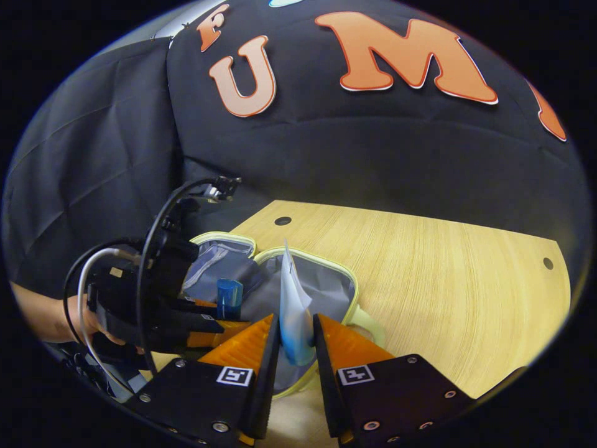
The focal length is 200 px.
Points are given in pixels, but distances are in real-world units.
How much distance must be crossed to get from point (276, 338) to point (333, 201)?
55.2 cm

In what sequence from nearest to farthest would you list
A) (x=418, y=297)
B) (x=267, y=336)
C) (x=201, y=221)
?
(x=267, y=336)
(x=418, y=297)
(x=201, y=221)

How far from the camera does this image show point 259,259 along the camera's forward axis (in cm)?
36.6

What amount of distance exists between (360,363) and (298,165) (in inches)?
22.68

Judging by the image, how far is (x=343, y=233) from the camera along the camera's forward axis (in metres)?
0.512

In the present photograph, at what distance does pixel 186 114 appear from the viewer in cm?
62.1

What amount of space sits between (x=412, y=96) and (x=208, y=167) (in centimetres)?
80.2

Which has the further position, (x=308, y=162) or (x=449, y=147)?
(x=308, y=162)

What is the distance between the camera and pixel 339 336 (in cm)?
10.2

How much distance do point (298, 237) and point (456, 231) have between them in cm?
44.3

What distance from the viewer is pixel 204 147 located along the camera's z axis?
0.696m

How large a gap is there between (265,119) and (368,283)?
545 millimetres

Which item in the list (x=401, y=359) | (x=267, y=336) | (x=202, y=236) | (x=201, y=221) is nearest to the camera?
(x=401, y=359)

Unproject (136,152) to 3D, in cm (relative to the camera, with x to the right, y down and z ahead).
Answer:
(-66.6, -34.7, 57.1)

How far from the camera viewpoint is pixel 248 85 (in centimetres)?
44.0

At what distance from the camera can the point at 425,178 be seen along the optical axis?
405mm

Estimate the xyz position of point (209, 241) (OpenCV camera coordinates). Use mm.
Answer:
(-237, 53, 495)

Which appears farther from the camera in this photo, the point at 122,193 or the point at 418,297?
the point at 122,193

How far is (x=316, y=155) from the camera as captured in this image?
0.520m

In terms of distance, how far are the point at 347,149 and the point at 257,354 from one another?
19.67 inches

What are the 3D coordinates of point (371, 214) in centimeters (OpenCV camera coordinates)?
(21.6, -3.1, 56.2)

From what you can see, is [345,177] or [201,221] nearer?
[345,177]

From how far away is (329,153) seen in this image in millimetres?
497
